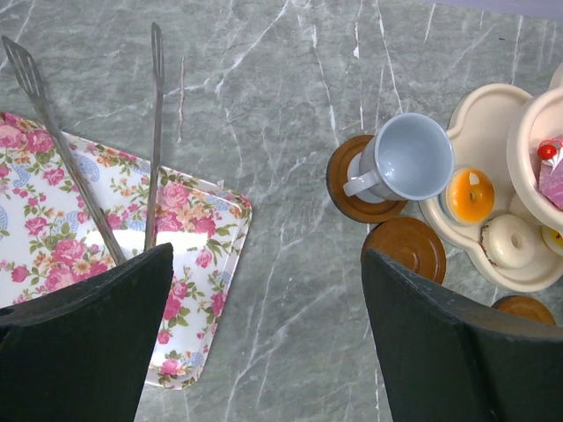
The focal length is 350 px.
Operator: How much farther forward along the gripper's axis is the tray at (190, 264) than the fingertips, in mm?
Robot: around 112 mm
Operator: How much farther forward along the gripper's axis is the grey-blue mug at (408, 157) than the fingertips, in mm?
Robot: around 206 mm
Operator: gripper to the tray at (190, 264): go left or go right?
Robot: left
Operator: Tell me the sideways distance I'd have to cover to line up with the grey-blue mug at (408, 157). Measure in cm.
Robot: right by 14.3 cm
